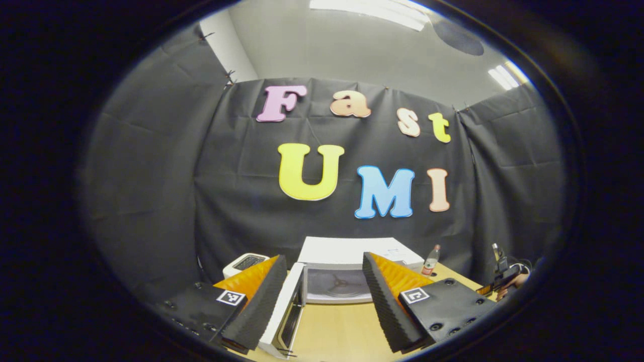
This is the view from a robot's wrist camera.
In this photo, of the spot at column 411, row 131 and the spot at column 304, row 235, the more distant one is the spot at column 411, row 131.
The spot at column 367, row 108 lies at roughly ninety centimetres from the camera.
The estimated depth of the spot at column 351, row 130 from the camera is eighty-eight centimetres.
Measured from the camera, the spot at column 315, row 116 is eighty-eight centimetres away.
The camera is separated from the spot at column 238, row 81 by ninety-five centimetres.
